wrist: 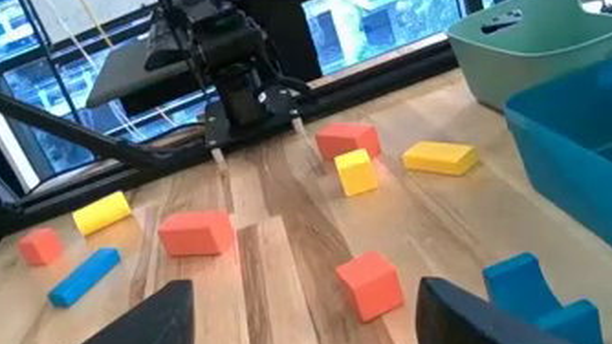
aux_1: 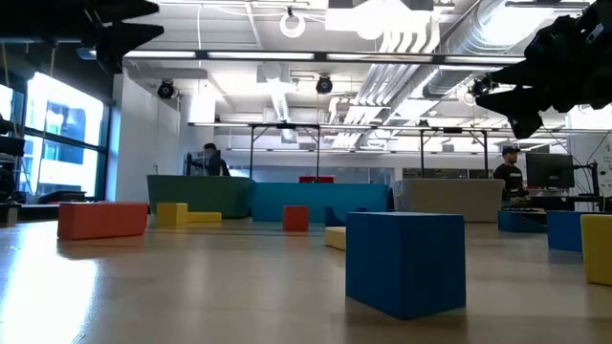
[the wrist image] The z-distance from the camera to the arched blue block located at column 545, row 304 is 322 mm.
